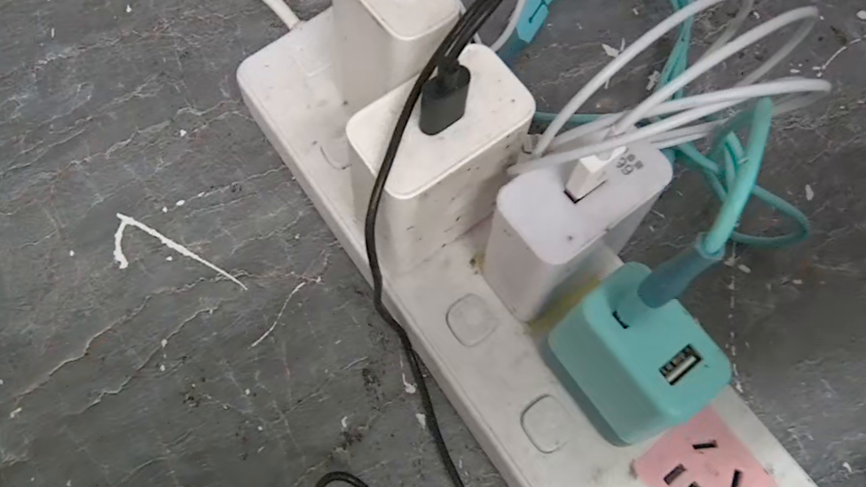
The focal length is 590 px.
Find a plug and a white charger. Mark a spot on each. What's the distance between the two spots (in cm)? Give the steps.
Plug: at (633, 356), depth: about 16.2 cm
White charger: at (557, 238), depth: about 16.9 cm
Offset across the image: about 3.6 cm
Depth offset = 16.9 - 16.2 = 0.7 cm
Distance = sqrt(offset across the image^2 + depth offset^2) = sqrt(3.6^2 + 0.7^2) = 3.7 cm
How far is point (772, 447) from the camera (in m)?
0.196
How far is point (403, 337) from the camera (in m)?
0.236
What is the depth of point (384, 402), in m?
0.236
